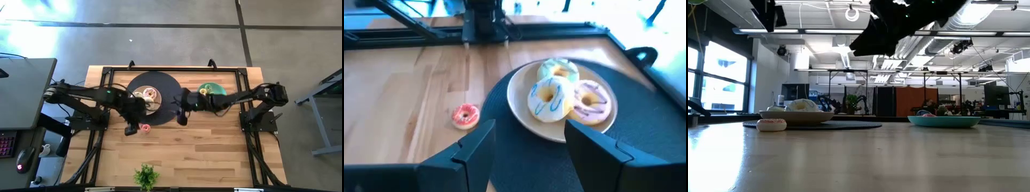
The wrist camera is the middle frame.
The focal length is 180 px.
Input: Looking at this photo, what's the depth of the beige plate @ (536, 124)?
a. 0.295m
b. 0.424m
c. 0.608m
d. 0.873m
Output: a
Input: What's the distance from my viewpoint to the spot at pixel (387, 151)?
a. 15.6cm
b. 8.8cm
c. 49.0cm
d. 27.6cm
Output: d
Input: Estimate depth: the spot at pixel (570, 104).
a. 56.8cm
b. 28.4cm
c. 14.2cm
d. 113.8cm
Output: b
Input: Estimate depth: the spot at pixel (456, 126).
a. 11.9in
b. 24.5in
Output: a
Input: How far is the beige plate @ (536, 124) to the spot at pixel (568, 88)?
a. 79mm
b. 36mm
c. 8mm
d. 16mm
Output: a
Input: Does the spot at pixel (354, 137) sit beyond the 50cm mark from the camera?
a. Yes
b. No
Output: b
